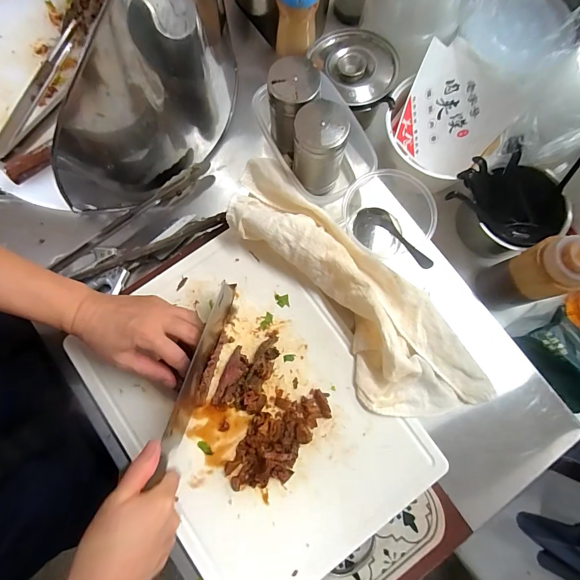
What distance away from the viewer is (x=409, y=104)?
48.6 cm

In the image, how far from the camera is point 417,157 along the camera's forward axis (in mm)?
535

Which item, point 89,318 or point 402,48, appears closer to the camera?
point 89,318

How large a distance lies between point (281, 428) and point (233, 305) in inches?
6.29

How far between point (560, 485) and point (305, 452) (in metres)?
0.996

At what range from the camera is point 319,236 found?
40.1cm

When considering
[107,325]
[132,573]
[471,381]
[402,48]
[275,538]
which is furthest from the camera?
[402,48]

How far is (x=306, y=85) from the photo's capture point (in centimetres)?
39.7

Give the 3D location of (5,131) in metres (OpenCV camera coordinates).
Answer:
(-0.388, -0.216, 0.468)

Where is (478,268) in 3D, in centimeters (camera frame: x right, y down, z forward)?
(29.4, -3.4, 53.6)

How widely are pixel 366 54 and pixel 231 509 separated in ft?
2.106

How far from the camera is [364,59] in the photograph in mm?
509

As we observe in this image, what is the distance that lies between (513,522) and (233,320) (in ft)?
3.481

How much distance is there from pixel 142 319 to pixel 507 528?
3.789ft

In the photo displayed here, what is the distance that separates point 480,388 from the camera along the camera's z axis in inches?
16.97

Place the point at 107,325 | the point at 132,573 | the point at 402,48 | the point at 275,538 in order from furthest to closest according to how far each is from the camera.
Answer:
the point at 402,48, the point at 275,538, the point at 107,325, the point at 132,573

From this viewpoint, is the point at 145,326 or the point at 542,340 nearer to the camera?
the point at 145,326

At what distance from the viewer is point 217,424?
1.349 ft

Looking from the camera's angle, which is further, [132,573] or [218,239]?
[218,239]

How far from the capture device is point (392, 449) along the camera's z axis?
408mm

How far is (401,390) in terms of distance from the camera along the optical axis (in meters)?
0.418

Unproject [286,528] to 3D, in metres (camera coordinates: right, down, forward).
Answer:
(-0.004, 0.274, 0.395)

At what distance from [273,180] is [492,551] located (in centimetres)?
114.9
